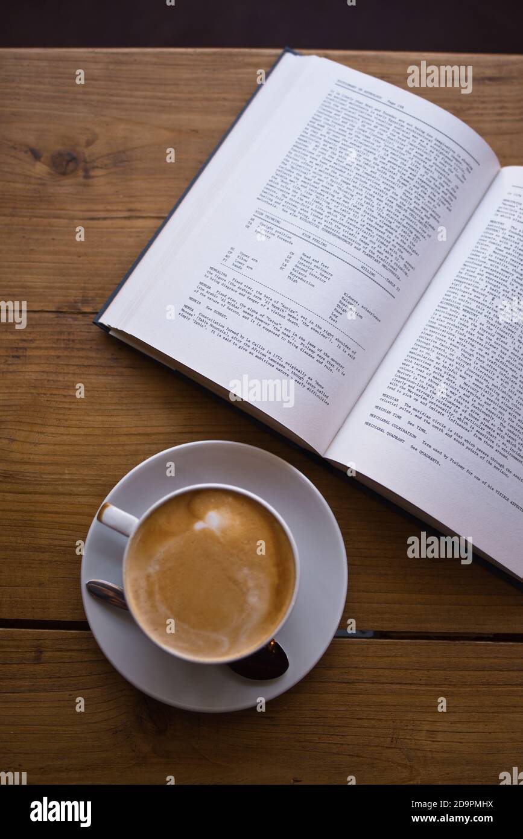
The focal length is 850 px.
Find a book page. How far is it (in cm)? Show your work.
Location: (306, 242)
Endpoints: (202, 376), (420, 101)
Apparent size = √((420 − 202)² + (376 − 101)²) = 351 px
True size ≈ 21.9 cm
Depth = focal length × true size / apparent size = 850 × 21.9 / 351 = 53.0 cm
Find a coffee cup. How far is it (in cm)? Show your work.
Location: (208, 570)
Endpoints: (104, 503), (283, 624)
Apparent size = √((283 − 104)² + (624 − 503)²) = 216 px
True size ≈ 11.8 cm
Depth = focal length × true size / apparent size = 850 × 11.8 / 216 = 46.4 cm
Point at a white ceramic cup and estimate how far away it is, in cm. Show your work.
Location: (135, 525)
Endpoints: (105, 503), (288, 617)
Apparent size = √((288 − 105)² + (617 − 503)²) = 216 px
True size ≈ 11.8 cm
Depth = focal length × true size / apparent size = 850 × 11.8 / 216 = 46.4 cm
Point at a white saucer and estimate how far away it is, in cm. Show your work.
Location: (303, 617)
Endpoints: (154, 697), (282, 460)
Apparent size = √((282 − 154)² + (697 − 460)²) = 269 px
True size ≈ 15.7 cm
Depth = focal length × true size / apparent size = 850 × 15.7 / 269 = 49.6 cm
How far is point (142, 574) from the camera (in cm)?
46.1
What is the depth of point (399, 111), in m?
0.549
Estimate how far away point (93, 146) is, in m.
0.575
